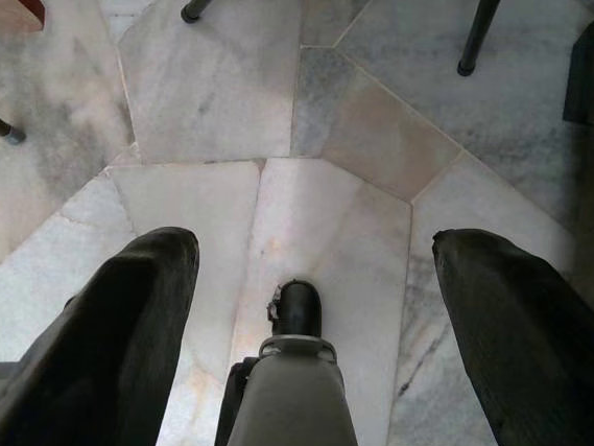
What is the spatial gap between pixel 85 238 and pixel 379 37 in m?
0.564

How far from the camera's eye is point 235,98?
66.0cm

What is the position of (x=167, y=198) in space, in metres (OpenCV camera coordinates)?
(-0.205, -0.038, 0.660)

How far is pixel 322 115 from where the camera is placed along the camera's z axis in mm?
656

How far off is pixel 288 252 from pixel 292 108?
226 millimetres

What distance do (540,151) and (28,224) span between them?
0.815m

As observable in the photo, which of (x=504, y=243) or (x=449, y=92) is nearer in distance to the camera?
(x=504, y=243)

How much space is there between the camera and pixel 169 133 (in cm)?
66.1

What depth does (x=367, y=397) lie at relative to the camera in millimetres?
650

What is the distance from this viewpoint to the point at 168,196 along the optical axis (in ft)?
2.166

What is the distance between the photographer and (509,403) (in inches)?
2.81

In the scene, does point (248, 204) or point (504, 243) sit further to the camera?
point (248, 204)

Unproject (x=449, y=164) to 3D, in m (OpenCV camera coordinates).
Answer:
(0.236, -0.091, 0.651)

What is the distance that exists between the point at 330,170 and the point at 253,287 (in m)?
0.218

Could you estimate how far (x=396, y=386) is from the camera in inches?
25.52

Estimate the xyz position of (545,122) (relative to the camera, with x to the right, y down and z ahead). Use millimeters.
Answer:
(388, -157, 651)

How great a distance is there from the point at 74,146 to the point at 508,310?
2.373 feet

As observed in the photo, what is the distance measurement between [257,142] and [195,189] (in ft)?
0.399

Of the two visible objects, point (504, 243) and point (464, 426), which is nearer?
point (504, 243)

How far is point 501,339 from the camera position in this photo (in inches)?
2.87

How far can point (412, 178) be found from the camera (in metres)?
0.652
